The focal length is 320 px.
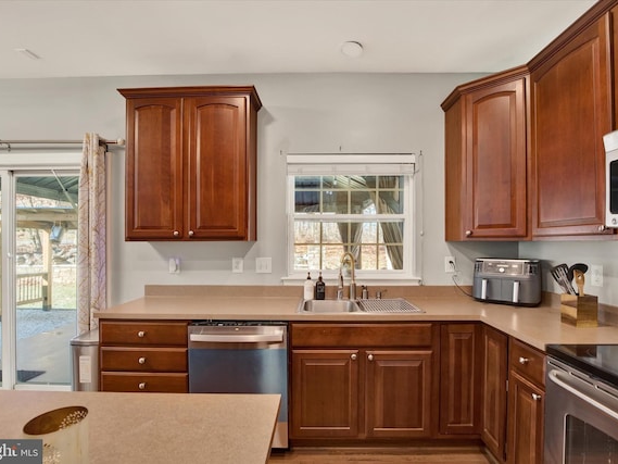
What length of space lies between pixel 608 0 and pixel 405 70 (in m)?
1.27

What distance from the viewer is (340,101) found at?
8.40ft

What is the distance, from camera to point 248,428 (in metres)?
0.82

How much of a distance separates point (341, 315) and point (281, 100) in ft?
5.73

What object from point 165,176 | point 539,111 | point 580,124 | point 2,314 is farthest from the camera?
point 2,314

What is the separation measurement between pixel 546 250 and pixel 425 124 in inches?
50.9

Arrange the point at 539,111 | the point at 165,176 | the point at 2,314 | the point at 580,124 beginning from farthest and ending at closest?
1. the point at 2,314
2. the point at 165,176
3. the point at 539,111
4. the point at 580,124

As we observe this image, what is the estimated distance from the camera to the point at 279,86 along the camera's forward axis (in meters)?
2.58

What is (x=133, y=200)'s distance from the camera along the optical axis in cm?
230

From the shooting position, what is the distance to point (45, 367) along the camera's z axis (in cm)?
274

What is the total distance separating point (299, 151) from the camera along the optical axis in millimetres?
2570

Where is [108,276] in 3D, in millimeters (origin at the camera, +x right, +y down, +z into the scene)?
(-1615, 358, 2584)

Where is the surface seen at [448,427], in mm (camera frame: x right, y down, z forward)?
(867, 1218, 1960)

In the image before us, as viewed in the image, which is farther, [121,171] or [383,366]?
[121,171]

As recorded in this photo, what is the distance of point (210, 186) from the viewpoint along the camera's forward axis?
226 centimetres

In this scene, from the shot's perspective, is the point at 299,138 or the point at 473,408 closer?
the point at 473,408

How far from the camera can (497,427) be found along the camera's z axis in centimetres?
176

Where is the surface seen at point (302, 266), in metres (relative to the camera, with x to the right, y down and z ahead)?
(-0.05, 0.29, 2.63)

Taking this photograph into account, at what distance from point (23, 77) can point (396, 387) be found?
3756mm

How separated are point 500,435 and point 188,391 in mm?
1823

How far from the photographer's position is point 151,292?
261 centimetres

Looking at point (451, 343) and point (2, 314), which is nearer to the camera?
point (451, 343)

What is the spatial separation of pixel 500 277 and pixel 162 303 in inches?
95.0
